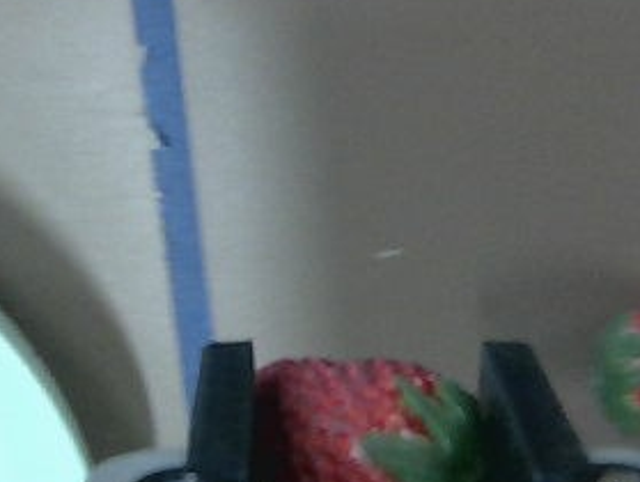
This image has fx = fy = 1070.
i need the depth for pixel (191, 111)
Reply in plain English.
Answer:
In this image, the depth of pixel (191, 111) is roughly 0.25 metres.
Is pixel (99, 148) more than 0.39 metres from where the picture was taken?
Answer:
No.
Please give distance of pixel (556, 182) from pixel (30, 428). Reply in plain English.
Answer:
Pixel (556, 182) and pixel (30, 428) sit about 0.14 metres from each other.
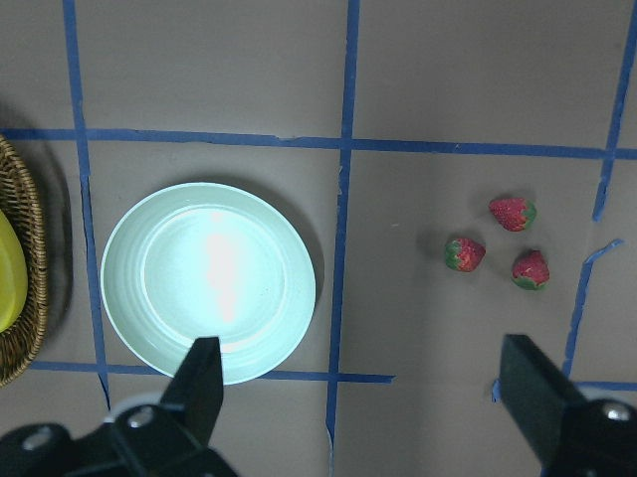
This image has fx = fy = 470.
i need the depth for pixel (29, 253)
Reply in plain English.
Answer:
In this image, the depth of pixel (29, 253) is roughly 0.43 metres.
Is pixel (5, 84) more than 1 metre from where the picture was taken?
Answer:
No.
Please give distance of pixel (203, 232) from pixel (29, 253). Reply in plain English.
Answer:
Pixel (203, 232) and pixel (29, 253) sit about 0.16 metres from each other.
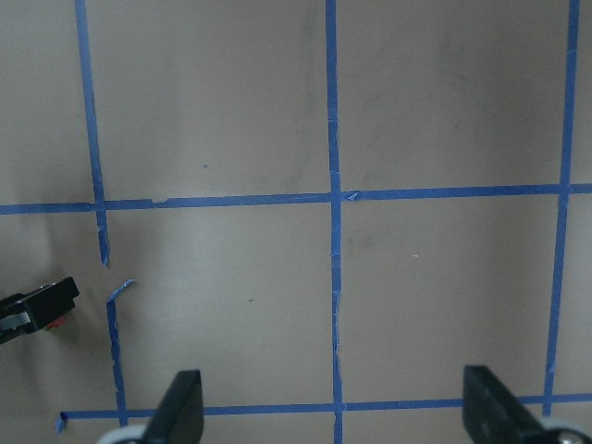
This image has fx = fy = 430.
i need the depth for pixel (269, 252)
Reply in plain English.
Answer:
In this image, the depth of pixel (269, 252) is roughly 0.45 metres.
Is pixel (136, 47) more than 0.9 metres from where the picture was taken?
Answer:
No.
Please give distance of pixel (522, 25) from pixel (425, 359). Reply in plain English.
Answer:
Pixel (522, 25) and pixel (425, 359) sit about 0.36 metres from each other.
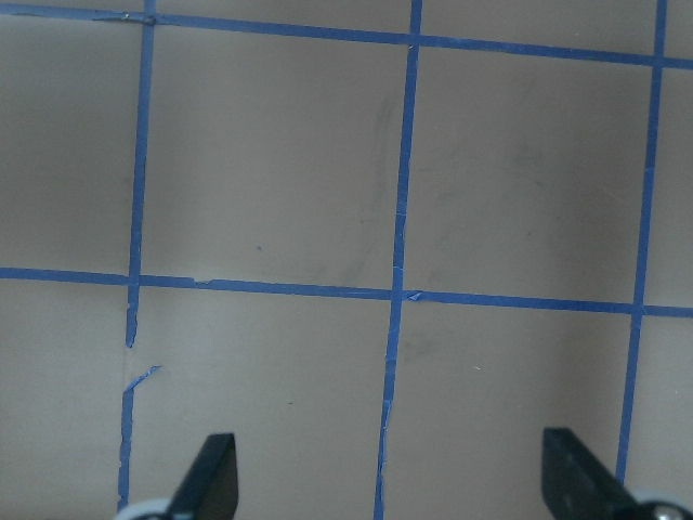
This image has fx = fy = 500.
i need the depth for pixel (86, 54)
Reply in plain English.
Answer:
In this image, the depth of pixel (86, 54) is roughly 0.45 metres.
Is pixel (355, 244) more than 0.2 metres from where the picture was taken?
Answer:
Yes.
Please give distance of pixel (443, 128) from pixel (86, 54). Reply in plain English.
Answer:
Pixel (443, 128) and pixel (86, 54) sit about 0.33 metres from each other.
